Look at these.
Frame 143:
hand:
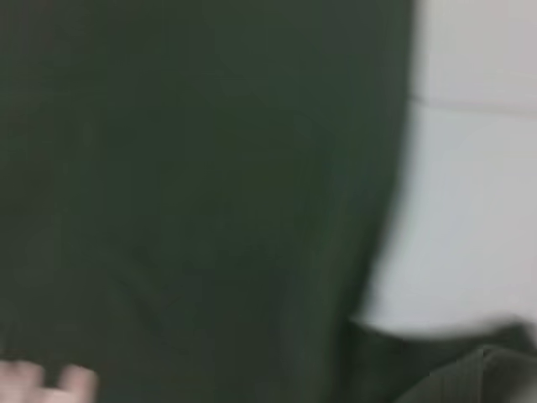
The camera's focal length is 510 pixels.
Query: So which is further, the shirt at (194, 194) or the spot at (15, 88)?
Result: the spot at (15, 88)
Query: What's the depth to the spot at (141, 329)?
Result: 32.2 cm
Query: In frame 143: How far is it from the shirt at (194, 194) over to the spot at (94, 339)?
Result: 11.6 cm
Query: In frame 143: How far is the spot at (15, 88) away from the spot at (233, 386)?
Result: 33.2 cm
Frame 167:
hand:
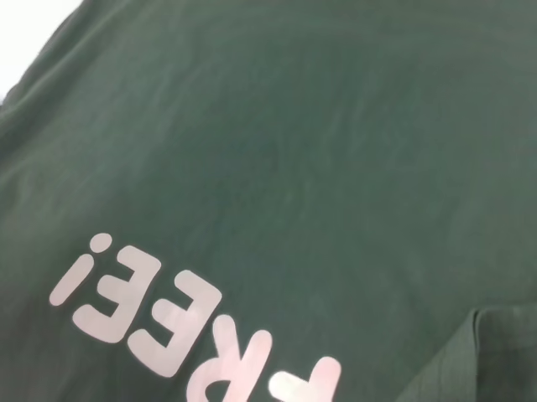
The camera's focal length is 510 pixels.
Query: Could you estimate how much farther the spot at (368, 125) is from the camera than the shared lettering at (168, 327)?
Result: 4.5 cm
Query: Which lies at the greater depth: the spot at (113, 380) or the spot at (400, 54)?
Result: the spot at (400, 54)
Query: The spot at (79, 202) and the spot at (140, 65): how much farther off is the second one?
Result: 6.3 cm
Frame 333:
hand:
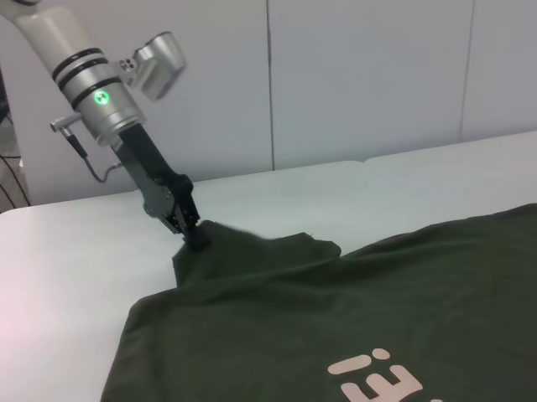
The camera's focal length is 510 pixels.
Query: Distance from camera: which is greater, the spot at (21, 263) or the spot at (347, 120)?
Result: the spot at (347, 120)
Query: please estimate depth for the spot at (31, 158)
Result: 79.3 cm
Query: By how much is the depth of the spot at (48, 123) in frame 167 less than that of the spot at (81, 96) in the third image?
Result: 11.1 cm
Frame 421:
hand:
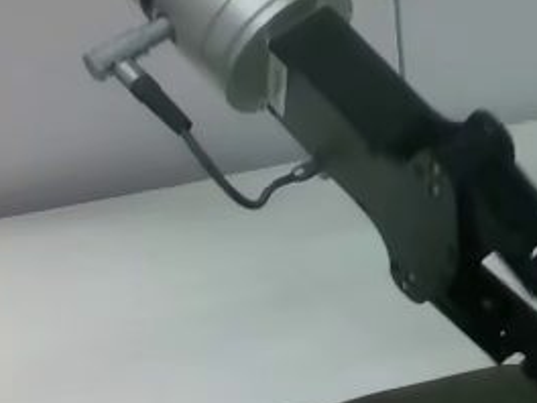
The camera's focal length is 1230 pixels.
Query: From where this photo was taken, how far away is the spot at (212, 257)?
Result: 72.9 cm
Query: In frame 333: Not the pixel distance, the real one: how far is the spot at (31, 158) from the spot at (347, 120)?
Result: 53.1 cm
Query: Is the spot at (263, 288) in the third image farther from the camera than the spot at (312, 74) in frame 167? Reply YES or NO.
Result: YES
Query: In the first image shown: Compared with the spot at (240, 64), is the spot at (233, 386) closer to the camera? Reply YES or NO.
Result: YES
